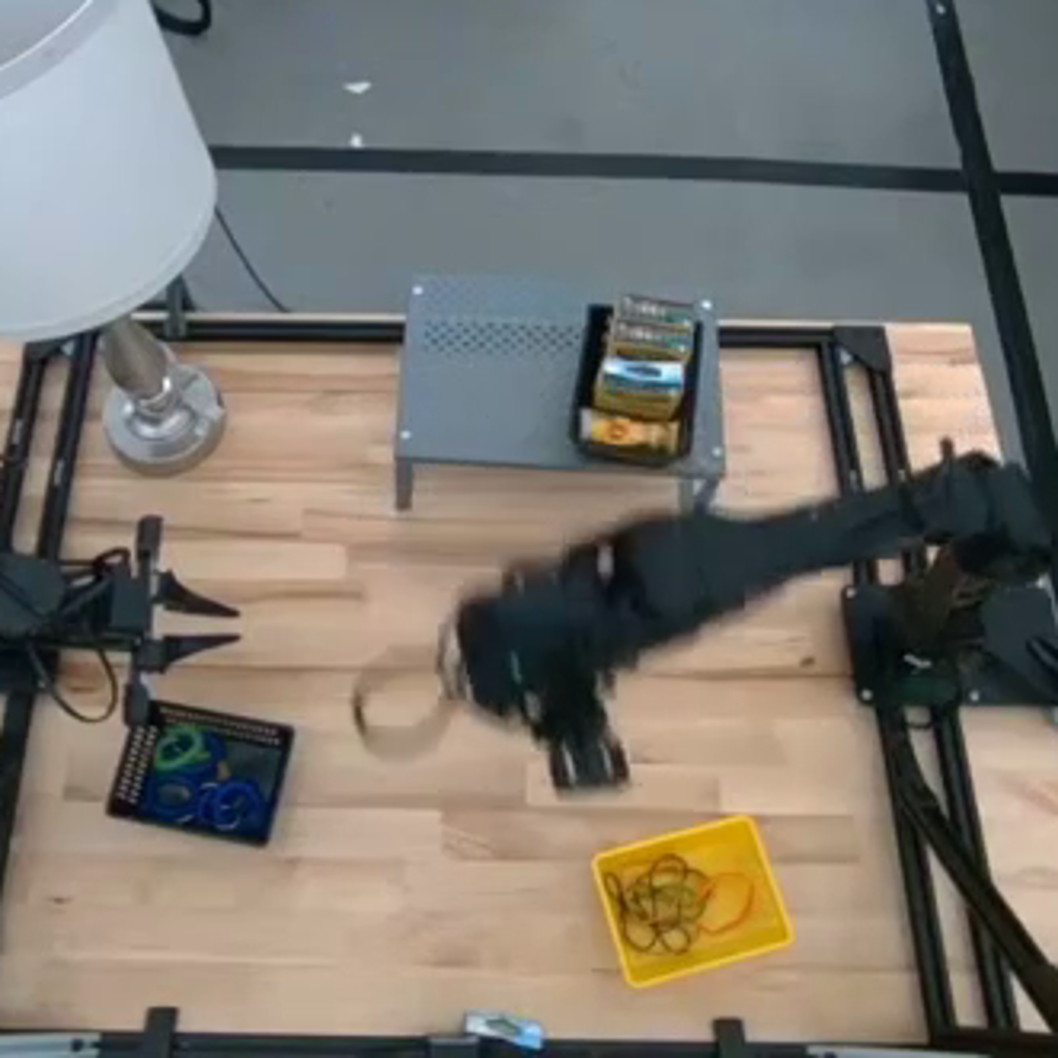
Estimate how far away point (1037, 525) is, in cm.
66.6
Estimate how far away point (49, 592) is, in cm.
79.1
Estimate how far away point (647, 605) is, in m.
0.61
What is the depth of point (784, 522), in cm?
61.8
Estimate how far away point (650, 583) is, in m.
0.60
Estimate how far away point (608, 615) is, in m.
0.62
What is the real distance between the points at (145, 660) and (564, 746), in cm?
37.8
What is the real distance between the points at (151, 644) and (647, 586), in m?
0.47
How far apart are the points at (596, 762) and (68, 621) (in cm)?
45.4
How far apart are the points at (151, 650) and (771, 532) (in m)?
0.53
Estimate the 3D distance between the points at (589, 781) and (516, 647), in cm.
14.3
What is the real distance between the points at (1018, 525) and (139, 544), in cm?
68.1
